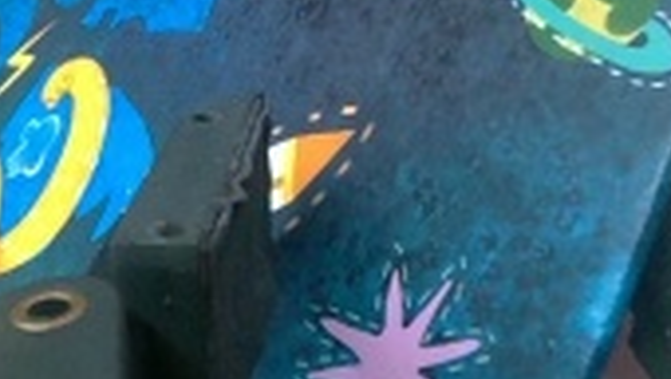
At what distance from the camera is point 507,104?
0.320ft

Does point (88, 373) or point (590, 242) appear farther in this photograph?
point (590, 242)

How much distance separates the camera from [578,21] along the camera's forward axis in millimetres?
96

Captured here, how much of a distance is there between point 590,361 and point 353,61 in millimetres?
62

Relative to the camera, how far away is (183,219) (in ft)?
0.250

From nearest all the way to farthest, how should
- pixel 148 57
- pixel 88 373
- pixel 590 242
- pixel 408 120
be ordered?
1. pixel 88 373
2. pixel 590 242
3. pixel 408 120
4. pixel 148 57

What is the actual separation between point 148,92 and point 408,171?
3.07 inches

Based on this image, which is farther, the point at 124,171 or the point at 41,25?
the point at 41,25

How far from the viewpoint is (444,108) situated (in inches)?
4.17

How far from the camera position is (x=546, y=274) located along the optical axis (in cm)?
8.7

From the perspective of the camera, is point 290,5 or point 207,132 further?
point 290,5

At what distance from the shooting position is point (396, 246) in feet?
0.326

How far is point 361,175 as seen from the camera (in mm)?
111

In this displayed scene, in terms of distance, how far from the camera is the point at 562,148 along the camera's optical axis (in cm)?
9.1

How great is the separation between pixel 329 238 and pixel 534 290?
0.100 ft

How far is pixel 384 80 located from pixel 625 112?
39 millimetres

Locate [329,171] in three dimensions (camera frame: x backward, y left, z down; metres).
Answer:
(-0.117, 0.001, -0.003)

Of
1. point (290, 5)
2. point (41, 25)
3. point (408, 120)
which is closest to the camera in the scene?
point (408, 120)

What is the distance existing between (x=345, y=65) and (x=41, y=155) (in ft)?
0.257

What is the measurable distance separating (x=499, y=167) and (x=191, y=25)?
9.2 cm

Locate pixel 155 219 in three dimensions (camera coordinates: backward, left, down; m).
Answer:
(-0.076, 0.016, 0.002)

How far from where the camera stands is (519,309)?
8.7 cm

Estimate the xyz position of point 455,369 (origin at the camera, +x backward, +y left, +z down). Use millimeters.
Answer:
(-89, -12, 18)
